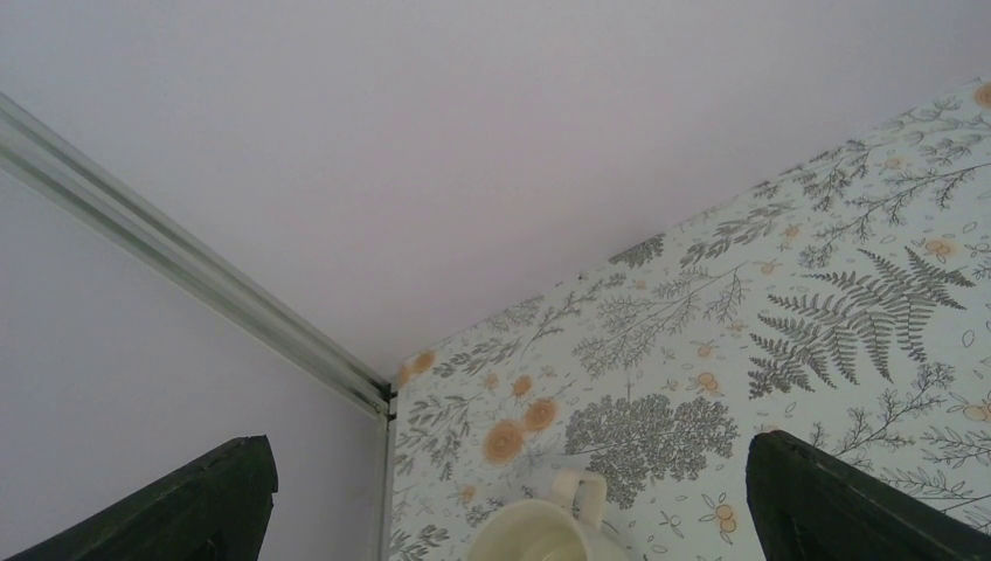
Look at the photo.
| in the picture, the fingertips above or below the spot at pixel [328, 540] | Above. |
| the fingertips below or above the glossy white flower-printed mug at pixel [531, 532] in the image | Above. |
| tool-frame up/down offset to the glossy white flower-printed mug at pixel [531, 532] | Down: 21 centimetres. |
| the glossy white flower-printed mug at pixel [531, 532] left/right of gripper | Right. |
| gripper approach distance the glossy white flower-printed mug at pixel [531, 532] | 15 centimetres. |
